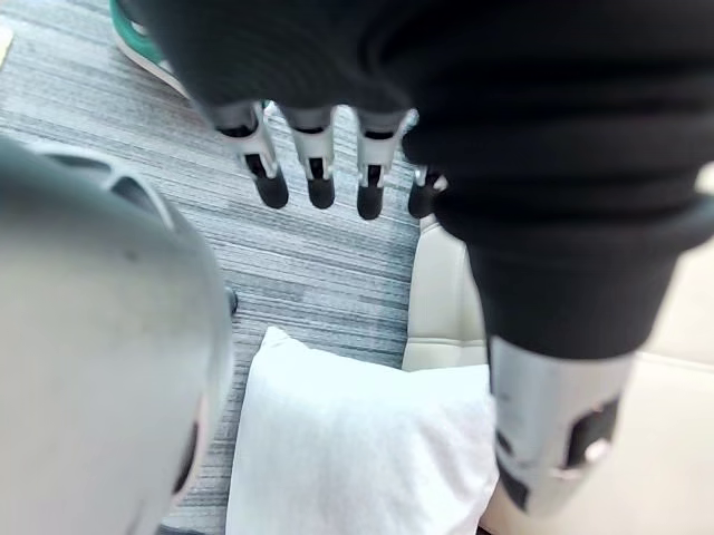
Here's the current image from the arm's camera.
> is point (x=686, y=508) closer than 60 centimetres to the camera
Yes
> From this vantage point, how far off is point (x=688, y=315)?
30 centimetres
> Please report the distance between the lens and point (x=9, y=478).
7 centimetres
> How far into the scene is point (x=55, y=300), counting from the camera?
7 centimetres
